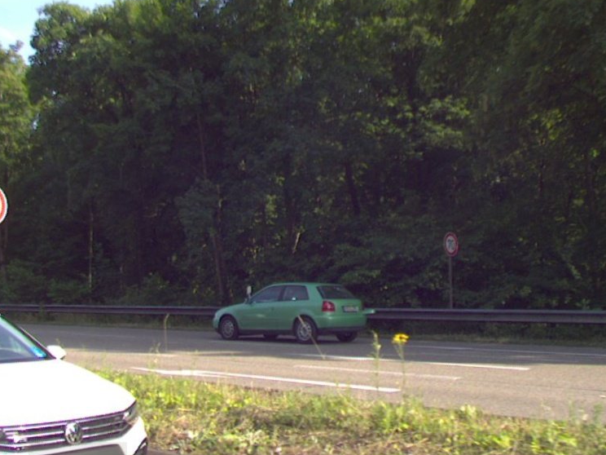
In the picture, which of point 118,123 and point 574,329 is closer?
point 574,329

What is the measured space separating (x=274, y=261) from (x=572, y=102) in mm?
10570

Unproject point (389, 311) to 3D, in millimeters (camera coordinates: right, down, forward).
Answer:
(1891, 1800, 17964)

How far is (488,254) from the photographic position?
2437 centimetres

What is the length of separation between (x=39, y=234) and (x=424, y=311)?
33623 mm

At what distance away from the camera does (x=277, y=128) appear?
2687 centimetres

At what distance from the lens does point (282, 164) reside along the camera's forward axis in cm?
2659

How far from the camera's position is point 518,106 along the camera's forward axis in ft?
61.9

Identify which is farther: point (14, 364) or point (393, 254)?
point (393, 254)

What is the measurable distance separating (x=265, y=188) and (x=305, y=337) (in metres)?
8.15

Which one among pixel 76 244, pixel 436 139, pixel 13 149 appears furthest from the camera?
pixel 13 149

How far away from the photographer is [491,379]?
10.8 metres

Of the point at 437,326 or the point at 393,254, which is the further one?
the point at 393,254

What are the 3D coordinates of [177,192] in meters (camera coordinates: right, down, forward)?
(-5.02, -1.35, 32.24)

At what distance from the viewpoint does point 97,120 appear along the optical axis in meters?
34.6

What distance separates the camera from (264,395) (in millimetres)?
8287

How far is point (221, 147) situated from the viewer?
109 ft

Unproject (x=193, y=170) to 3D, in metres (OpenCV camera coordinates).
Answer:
(-4.16, -2.09, 30.69)

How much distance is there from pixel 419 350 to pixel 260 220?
451 inches

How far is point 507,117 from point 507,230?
231 inches

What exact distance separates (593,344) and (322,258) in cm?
1110

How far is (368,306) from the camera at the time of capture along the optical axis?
1768 cm

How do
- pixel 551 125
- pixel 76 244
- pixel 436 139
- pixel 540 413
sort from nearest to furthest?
pixel 540 413 → pixel 551 125 → pixel 436 139 → pixel 76 244
